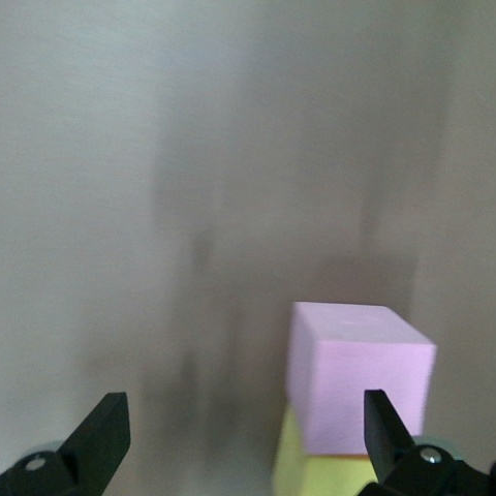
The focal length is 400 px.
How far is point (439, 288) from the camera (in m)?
0.260
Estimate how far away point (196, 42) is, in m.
0.211
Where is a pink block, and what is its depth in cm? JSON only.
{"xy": [349, 350], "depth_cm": 18.8}
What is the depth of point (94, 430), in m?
0.120
